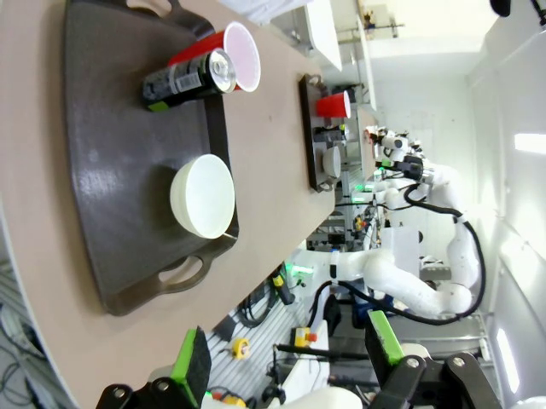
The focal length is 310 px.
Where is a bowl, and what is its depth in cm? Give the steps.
Position in the image: (203, 194)
Endpoints: (202, 155), (202, 238)
Size in pixels = 238 - 155 = 83 px
Actual size ≈ 10.7 cm
Distance = focal length × actual size / size in pixels = 310 × 10.7 / 83 = 40.0 cm
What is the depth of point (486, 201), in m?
3.758
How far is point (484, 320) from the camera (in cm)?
357.6
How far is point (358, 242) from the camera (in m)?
3.230
